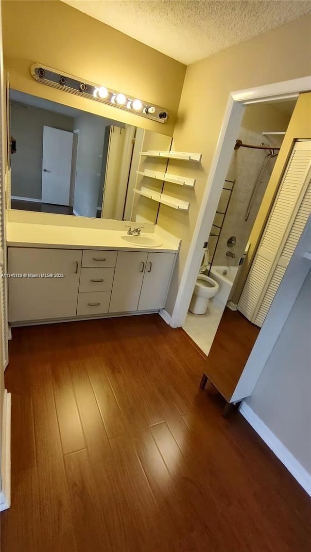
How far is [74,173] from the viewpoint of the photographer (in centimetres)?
231

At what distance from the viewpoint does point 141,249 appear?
88.9 inches

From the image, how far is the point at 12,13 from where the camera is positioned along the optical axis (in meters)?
1.61

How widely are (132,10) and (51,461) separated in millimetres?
2776

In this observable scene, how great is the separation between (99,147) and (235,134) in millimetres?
1231

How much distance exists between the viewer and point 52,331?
217 centimetres

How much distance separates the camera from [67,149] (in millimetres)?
2277

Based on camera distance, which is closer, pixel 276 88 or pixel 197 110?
pixel 276 88

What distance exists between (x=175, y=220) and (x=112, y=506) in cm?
214

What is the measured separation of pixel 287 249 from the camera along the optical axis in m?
1.25

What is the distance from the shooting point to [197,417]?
167cm

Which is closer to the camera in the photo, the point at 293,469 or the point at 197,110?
the point at 293,469

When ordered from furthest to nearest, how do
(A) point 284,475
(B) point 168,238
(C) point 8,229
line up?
(B) point 168,238, (C) point 8,229, (A) point 284,475

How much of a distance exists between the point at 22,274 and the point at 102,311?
806mm

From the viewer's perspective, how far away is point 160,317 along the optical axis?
2.74m

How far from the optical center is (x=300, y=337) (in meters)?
1.42

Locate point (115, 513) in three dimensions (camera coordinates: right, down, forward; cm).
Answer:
(-18, 108, 112)

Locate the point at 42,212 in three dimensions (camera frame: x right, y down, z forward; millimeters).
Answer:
(-1016, -575, 2207)

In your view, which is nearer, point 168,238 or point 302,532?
point 302,532

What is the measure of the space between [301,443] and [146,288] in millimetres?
1665

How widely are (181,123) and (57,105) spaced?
3.62ft

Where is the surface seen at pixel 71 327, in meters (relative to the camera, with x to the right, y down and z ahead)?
(-0.78, 0.48, 2.28)

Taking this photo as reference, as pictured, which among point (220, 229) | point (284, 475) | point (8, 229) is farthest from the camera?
point (220, 229)
